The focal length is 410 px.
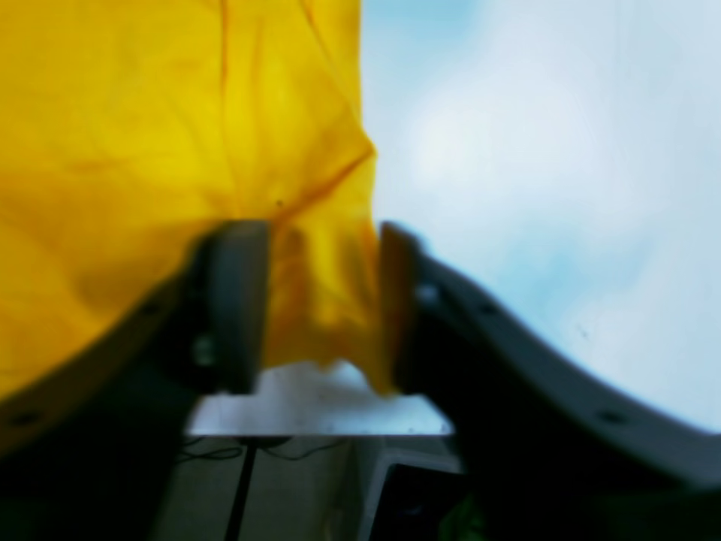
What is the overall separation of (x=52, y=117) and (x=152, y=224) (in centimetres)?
4.8

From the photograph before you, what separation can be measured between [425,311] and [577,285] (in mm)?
102

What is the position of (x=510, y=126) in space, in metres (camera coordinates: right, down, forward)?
(0.051, -0.050, 0.148)

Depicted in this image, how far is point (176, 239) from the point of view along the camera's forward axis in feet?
0.46

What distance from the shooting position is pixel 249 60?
133 millimetres

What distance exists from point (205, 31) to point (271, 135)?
0.132 ft

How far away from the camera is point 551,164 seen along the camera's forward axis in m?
0.15

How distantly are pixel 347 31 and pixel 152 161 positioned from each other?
0.254 ft

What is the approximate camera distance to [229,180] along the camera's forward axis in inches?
5.50

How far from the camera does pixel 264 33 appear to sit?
0.13 meters

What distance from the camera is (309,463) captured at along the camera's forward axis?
0.97m

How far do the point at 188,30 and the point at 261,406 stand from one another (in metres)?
0.14

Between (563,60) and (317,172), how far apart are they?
92 millimetres

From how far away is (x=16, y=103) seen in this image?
127 mm

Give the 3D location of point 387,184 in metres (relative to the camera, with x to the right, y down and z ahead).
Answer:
(0.009, -0.030, 0.147)

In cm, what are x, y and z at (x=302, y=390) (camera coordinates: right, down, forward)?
(-2.3, 4.6, 15.8)

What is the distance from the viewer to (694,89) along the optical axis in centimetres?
15.5

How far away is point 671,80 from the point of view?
0.502 feet
